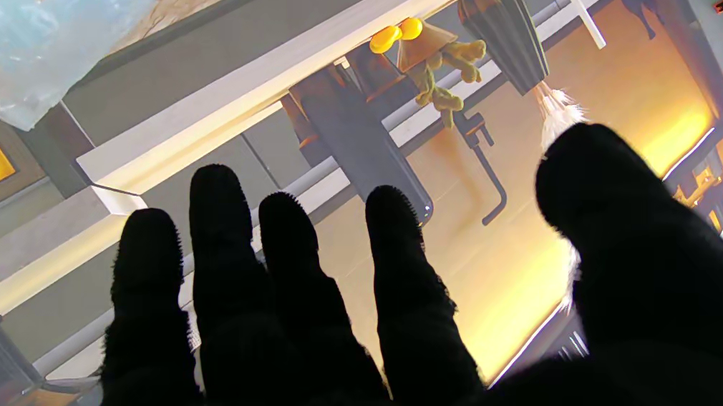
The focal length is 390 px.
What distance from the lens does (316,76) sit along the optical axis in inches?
19.83

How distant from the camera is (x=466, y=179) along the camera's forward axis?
586 millimetres

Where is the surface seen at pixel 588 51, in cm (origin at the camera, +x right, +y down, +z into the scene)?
(40.1, -27.1, 71.1)

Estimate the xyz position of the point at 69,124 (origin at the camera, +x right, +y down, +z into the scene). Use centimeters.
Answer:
(-31.9, -8.5, 39.8)

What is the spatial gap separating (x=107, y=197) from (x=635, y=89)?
34.89 inches

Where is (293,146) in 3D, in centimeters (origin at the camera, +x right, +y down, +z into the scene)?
(-8.6, -7.2, 48.7)

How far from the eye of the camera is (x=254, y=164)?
0.469m

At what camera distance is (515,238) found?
24.19 inches

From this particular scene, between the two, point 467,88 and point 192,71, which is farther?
point 467,88

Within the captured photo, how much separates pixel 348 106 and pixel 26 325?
0.435 meters

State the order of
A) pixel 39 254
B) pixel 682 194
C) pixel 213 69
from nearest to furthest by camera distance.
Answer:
pixel 39 254
pixel 213 69
pixel 682 194

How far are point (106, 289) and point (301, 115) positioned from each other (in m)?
0.299

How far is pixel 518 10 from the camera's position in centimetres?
64.8

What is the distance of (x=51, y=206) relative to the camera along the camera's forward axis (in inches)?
15.28

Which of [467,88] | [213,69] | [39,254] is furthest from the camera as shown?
[467,88]

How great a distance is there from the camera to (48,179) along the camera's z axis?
0.388 metres

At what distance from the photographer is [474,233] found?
0.586m

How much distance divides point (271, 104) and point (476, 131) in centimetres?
30.9

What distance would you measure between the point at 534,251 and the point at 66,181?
634 mm

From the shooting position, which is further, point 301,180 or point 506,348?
point 506,348

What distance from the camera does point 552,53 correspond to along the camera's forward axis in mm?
675

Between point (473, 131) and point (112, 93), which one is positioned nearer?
point (112, 93)

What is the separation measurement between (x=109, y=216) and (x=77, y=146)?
84mm
